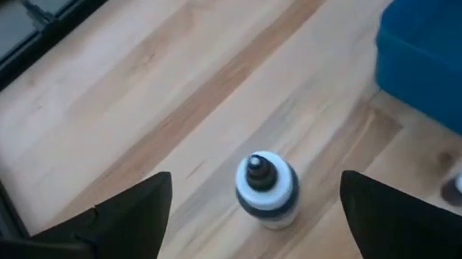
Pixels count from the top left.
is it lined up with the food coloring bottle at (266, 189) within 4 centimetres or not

yes

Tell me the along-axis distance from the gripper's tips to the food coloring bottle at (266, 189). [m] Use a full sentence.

The food coloring bottle at (266, 189) lies ahead of the gripper tips, along the gripper axis, by 0.026 metres.

